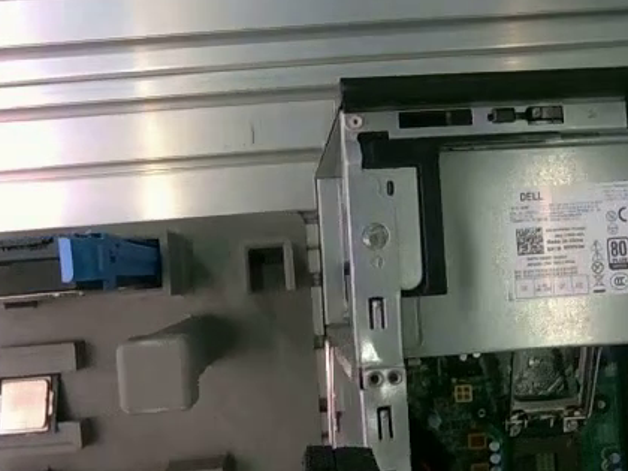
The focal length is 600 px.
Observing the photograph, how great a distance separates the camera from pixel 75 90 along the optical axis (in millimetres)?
380

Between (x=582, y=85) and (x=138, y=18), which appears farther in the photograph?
(x=138, y=18)

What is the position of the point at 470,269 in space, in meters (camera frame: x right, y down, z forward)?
(0.058, 0.013, 0.222)

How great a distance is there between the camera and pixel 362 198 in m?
0.21

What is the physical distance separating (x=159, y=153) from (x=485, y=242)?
23.3 centimetres

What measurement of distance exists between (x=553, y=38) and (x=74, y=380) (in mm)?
380

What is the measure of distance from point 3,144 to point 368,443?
0.31 meters

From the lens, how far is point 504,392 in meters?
0.36

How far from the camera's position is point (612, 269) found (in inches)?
8.86

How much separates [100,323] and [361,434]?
21.3 cm

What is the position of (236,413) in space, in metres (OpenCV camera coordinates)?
(-0.048, 0.110, 0.364)

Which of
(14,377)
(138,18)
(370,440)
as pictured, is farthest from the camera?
(138,18)

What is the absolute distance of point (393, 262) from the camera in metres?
0.21

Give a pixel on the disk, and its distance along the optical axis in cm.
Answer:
(18,263), 21.8 cm

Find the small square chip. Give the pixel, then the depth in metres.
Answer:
[24, 407], 0.348 metres

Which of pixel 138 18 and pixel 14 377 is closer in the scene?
pixel 14 377

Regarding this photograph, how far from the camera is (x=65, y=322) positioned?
360mm

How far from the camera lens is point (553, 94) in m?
0.22

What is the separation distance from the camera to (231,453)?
0.36 metres
